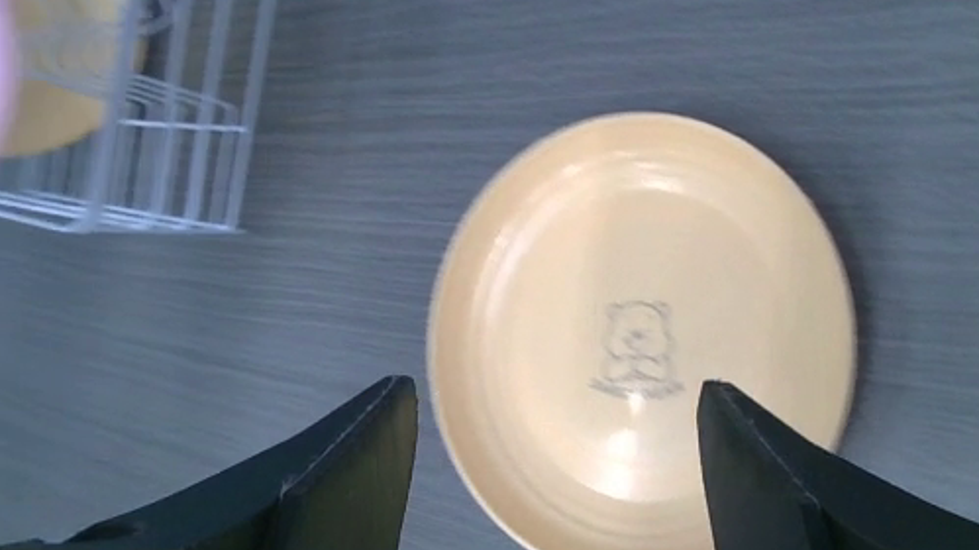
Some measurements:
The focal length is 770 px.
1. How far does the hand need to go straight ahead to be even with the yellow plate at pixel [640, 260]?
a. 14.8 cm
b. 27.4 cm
a
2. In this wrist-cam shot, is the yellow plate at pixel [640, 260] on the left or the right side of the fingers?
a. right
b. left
a
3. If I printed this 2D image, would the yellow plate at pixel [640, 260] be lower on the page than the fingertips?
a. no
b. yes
a
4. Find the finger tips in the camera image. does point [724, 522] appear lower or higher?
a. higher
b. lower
b
